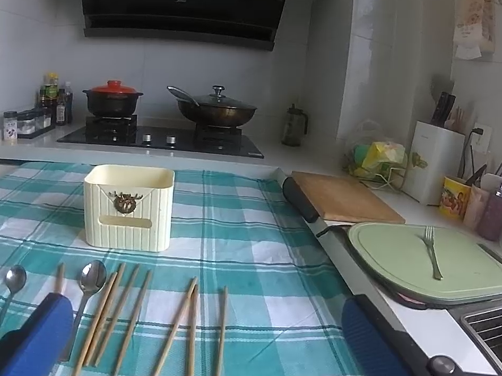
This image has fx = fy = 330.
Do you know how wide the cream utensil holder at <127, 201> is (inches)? I'd say 6.2 in.
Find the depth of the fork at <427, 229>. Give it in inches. Around 23.1 in.
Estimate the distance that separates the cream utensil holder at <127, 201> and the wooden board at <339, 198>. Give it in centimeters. My estimate is 49.4 cm.
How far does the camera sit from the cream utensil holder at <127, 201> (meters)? It's 0.549 m away.
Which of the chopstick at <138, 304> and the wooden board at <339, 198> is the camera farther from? The wooden board is the more distant one.
